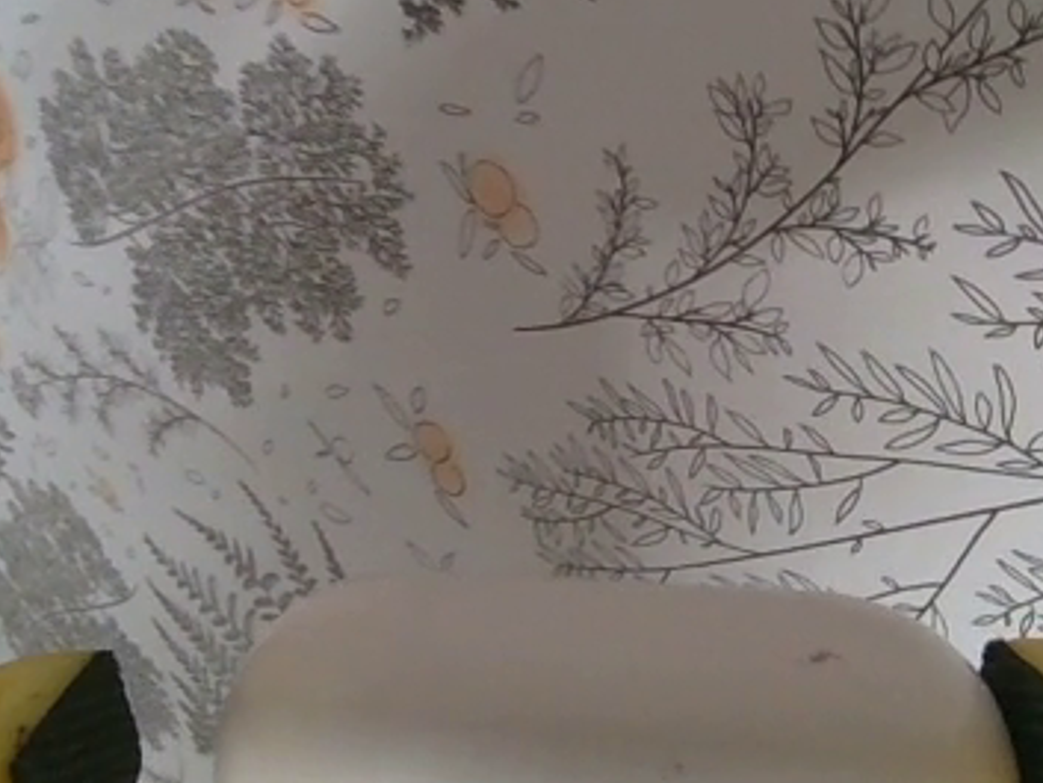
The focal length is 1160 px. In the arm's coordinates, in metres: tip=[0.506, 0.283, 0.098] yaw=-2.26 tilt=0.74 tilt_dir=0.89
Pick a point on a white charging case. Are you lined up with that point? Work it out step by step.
White charging case: pixel (621, 734)
Going straight down, the gripper lands at: (555, 698)
Error right in the image ~ 0.012 m
Error up in the image ~ 0.011 m, ignoring height (the point only appears below the landing spot because of the viewpoint)
Image right, in the arm's axes = (cos(yaw), sin(yaw)) = (cos(-2.26), sin(-2.26)) = (-0.636, -0.772)
Image up, in the arm's axes = (-sin(yaw), cos(yaw)) = (0.772, -0.636)
Move = error right * image right + error up * image up = 0.012 * (-0.636, -0.772) + 0.011 * (0.772, -0.636) = (0.001, -0.016) m
Target = tip + move = (0.506, 0.283) + (0.001, -0.016) = (0.507, 0.267) m
Length of the move = sqrt(0.001**2 + (-0.016)**2) = 0.016 m
Lined up (within 0.02 m)? 0.016 < 0.02, so yes
